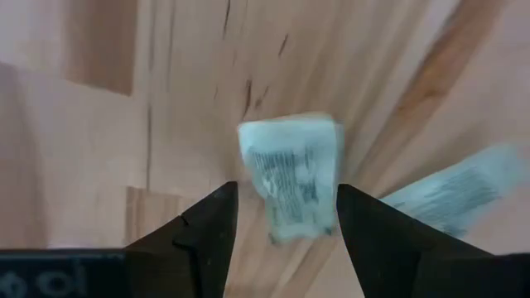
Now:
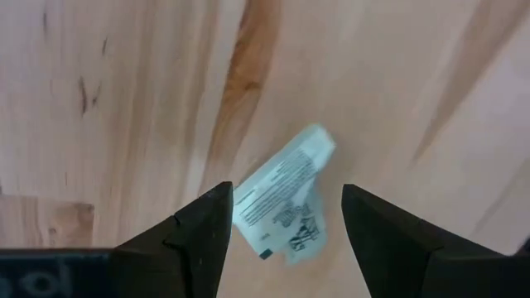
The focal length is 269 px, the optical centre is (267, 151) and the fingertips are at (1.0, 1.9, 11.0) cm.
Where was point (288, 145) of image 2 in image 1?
[460, 163]
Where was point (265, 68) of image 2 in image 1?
[458, 73]
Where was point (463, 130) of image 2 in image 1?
out of view
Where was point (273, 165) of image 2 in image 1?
[433, 181]
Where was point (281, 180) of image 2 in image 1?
[441, 198]
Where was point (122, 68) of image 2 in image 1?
[298, 69]
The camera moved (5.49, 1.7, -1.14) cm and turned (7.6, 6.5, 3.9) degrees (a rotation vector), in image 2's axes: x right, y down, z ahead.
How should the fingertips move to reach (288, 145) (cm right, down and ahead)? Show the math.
Same point in image 1: (460, 163)
Lens distortion: small
Without the rotation = (460, 163) rotated by (-7.6, -6.5, -3.9) degrees = (420, 186)
Parallax in x = 420 - 288 = 132 px
Pixels from centre = 420 - 267 = 153 px
Depth = (focal length × move right - pixels from centre × move ahead) / parallax = (269 × 5.49 - 153 × (-1.14)) / 132 = (1476.81 - (-174.42)) / 132 = 1651.23 / 132 = 12.5 cm
Right of the camera = (x - centre x) × depth / focal length = (288 - 267) × 12.5 / 269 = 1.0 cm
Down from the camera = (y - centre y) × depth / focal length = (145 - 151) × 12.5 / 269 = -0.3 cm
From the fingertips = (right, down, depth) - fingertips = (1.0, -0.3, 12.5) - (1.0, 1.9, 11.0) = (0.0, -2.2, 1.5) cm
Would closing now pinch that exact spot? no
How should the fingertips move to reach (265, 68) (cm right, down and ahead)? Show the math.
Same point in image 1: (458, 73)
Lens distortion: small
Without the rotation = (458, 73) rotated by (-7.6, -6.5, -3.9) degrees = (407, 104)
Parallax in x = 407 - 265 = 142 px
Pixels from centre = 407 - 267 = 140 px
Depth = (focal length × move right - pixels from centre × move ahead) / parallax = (269 × 5.49 - 140 × (-1.14)) / 142 = (1476.81 - (-159.6)) / 142 = 1636.41 / 142 = 11.5 cm
Right of the camera = (x - centre x) × depth / focal length = (265 - 267) × 11.5 / 269 = -0.1 cm
Down from the camera = (y - centre y) × depth / focal length = (68 - 151) × 11.5 / 269 = -3.5 cm
From the fingertips = (right, down, depth) - fingertips = (-0.1, -3.5, 11.5) - (1.0, 1.9, 11.0) = (-1.1, -5.4, 0.5) cm
Would closing now pinch that exact spot? no
